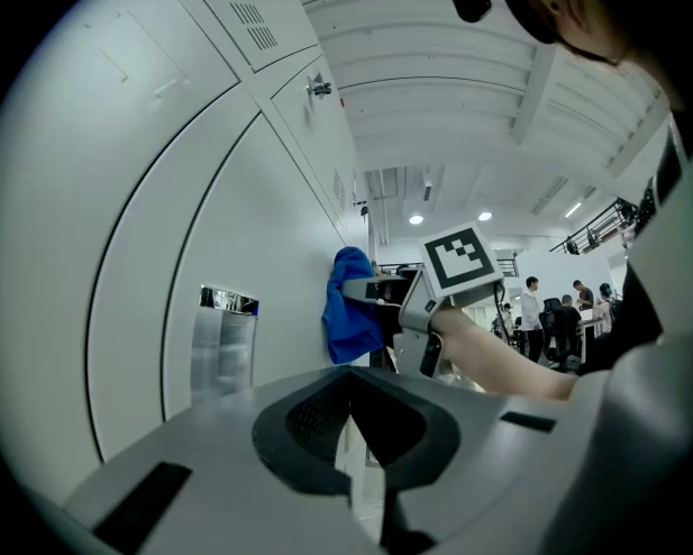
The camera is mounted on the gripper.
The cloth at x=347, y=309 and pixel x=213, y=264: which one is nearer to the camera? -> Pixel x=213, y=264.
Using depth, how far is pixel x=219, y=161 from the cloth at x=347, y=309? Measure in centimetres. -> About 20.4 centimeters.
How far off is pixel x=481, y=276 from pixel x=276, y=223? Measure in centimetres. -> About 17.9 centimeters.
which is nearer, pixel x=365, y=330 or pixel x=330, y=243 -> Pixel x=365, y=330.
